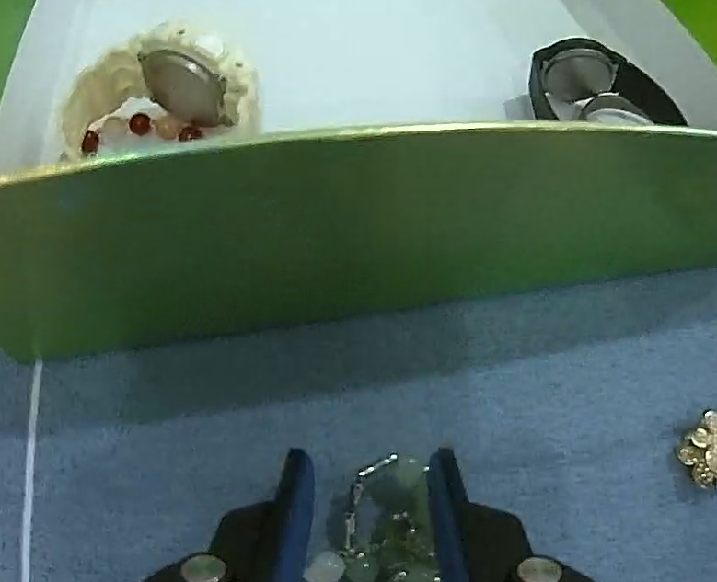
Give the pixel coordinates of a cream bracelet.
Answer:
[161, 89]

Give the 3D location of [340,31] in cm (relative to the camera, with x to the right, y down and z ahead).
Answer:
(-0.8, -11.2, 22.6)

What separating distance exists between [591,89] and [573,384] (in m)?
0.129

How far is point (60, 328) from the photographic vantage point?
12.6cm

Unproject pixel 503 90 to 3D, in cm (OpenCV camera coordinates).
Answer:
(6.0, -8.4, 21.9)

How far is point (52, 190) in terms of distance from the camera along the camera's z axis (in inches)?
3.40

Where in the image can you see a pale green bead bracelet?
(387, 545)

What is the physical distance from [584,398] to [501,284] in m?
0.042

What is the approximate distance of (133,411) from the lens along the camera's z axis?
5.39 inches

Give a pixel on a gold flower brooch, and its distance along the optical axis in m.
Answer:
[715,450], 0.138 m

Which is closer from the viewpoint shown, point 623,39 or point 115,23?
point 115,23

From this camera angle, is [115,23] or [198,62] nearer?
[198,62]

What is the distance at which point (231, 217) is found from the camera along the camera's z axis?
10.6 cm

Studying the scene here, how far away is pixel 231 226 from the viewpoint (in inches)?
4.27

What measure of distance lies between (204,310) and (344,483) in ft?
0.180

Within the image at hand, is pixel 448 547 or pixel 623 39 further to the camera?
pixel 623 39

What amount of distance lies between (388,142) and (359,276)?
47 mm

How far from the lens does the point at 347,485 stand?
13.5 cm

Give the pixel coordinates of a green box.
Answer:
(368, 233)

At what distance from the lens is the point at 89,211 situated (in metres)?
0.093

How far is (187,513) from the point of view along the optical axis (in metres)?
0.126
